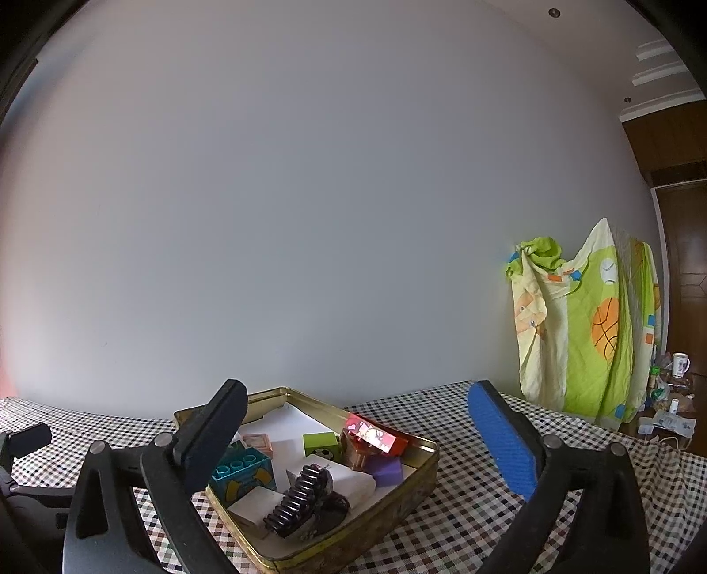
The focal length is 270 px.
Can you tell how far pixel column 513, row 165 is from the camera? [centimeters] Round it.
55 cm
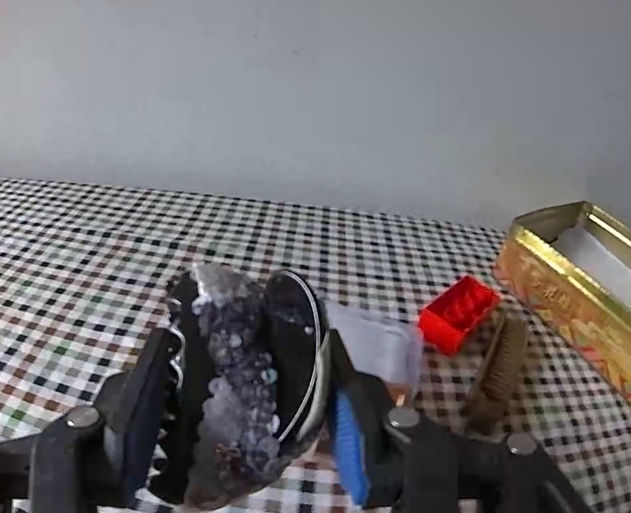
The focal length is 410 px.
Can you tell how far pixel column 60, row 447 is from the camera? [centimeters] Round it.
6 cm
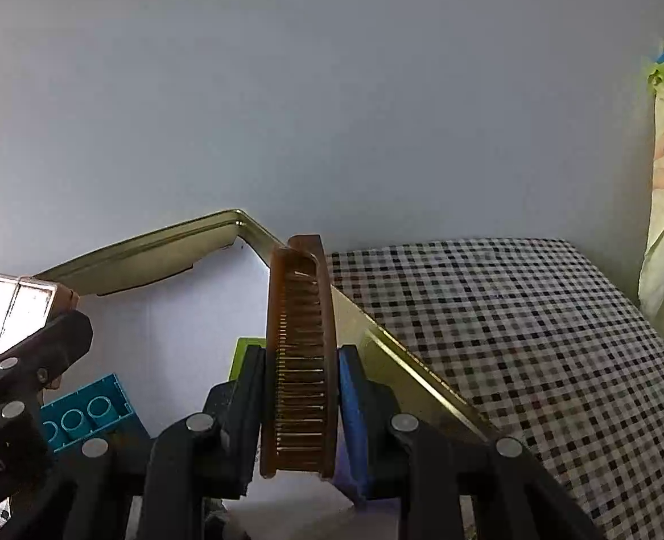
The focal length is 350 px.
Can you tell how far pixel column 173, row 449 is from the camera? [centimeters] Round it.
6 cm
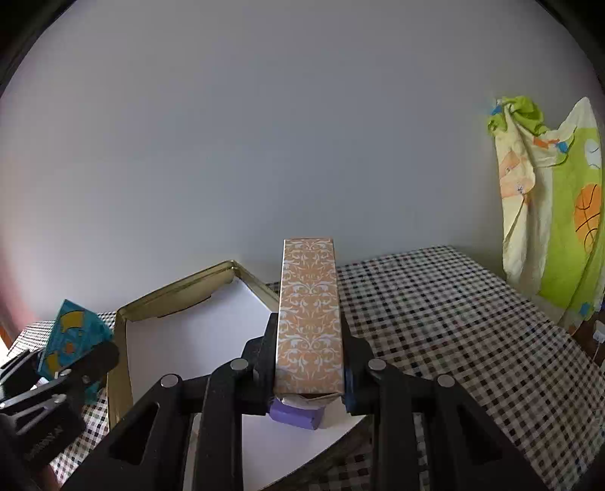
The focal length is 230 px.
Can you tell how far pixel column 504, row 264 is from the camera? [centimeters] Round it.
30 cm
